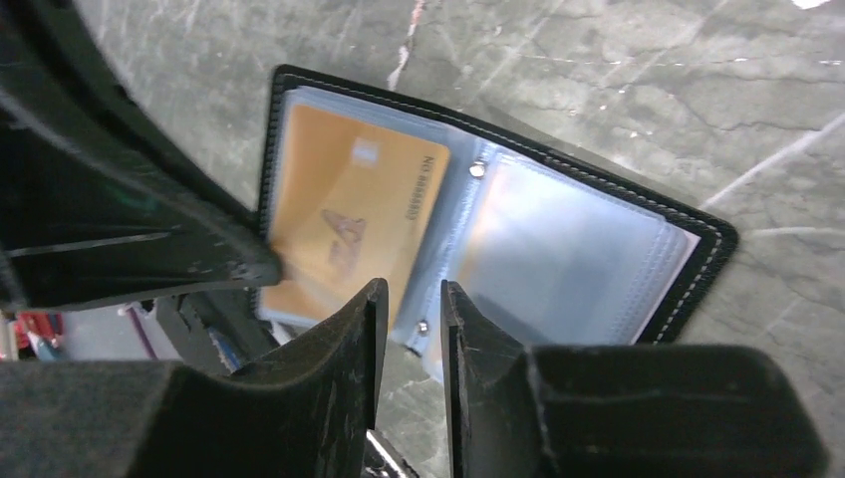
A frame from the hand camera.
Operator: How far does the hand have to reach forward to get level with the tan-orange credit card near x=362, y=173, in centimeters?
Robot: It's 4.1 centimeters.
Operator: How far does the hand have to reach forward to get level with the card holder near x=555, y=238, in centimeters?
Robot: It's 0.8 centimeters.
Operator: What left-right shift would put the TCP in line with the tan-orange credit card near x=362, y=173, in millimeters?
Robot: Roughly 20 millimeters left for the tan-orange credit card near x=362, y=173.
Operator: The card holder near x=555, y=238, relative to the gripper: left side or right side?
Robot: Right, judging by the image.
